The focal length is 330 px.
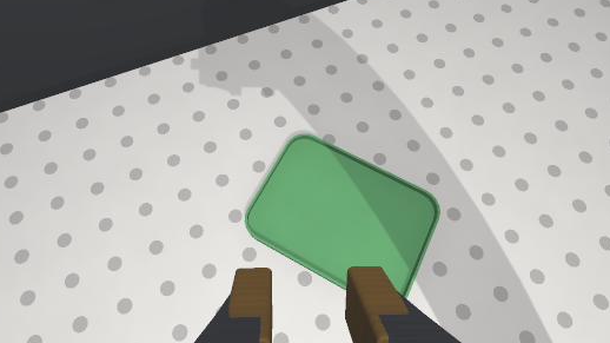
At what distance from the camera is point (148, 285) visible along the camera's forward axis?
1.189 feet

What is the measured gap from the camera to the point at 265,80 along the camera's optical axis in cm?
46.6

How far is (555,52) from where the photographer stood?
1.670ft

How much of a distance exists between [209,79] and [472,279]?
42.4cm

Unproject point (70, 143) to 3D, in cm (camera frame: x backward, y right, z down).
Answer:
(-41.6, -31.2, -3.7)

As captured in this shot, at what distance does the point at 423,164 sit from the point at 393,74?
14.0 cm

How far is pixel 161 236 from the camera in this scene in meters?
0.382

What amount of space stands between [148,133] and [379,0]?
1.326ft

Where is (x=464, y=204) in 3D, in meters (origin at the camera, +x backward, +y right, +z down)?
(-0.419, 0.197, 0.041)

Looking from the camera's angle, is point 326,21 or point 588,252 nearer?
point 588,252

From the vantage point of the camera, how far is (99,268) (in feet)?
1.199

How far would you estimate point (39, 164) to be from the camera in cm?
40.4

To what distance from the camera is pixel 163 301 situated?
35.8 cm

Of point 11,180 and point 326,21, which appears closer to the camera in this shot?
point 11,180

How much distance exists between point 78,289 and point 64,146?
18.7 cm

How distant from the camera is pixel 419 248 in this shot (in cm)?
39.4

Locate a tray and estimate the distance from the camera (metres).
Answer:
[342,213], 0.402 metres
